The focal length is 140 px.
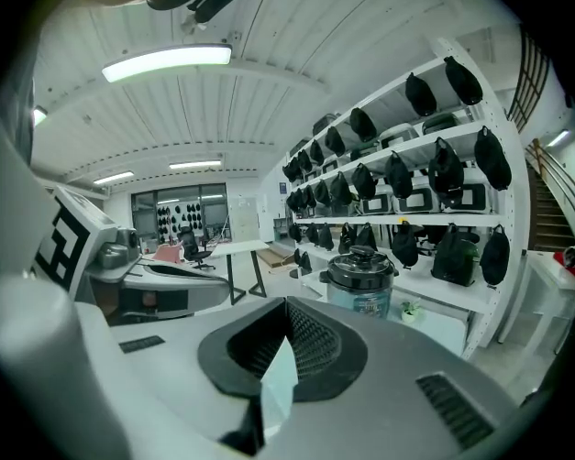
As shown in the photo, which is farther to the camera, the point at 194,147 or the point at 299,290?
the point at 194,147

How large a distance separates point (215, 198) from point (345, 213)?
4.448 metres

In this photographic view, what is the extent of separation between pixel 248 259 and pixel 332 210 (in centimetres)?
271.0

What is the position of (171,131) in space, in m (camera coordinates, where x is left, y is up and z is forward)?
(2.106, 1.805, 1.757)

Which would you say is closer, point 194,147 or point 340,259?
point 340,259

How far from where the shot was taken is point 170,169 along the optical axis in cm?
323.1

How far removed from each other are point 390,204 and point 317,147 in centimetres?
80.9

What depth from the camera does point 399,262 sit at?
915 mm

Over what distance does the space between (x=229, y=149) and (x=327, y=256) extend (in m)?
2.961

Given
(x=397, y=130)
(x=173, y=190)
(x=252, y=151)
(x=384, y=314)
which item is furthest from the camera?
(x=173, y=190)

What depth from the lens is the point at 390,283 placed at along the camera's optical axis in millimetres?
378

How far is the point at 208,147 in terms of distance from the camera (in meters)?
2.482

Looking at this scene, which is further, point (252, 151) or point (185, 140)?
point (252, 151)

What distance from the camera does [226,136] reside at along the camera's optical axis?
2.436 metres

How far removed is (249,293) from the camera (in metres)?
1.915

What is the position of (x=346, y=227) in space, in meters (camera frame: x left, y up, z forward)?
(-0.484, 0.019, 1.098)

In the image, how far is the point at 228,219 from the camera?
451.5cm

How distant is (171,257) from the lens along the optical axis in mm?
1985

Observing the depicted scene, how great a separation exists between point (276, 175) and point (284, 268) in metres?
3.675

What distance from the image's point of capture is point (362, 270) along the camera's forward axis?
407 millimetres

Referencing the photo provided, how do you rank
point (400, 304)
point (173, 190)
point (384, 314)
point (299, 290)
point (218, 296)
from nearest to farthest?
point (218, 296) → point (384, 314) → point (400, 304) → point (299, 290) → point (173, 190)

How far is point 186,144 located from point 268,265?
126.71 inches

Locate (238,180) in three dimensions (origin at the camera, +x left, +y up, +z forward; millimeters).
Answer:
(1680, 1701, 4507)
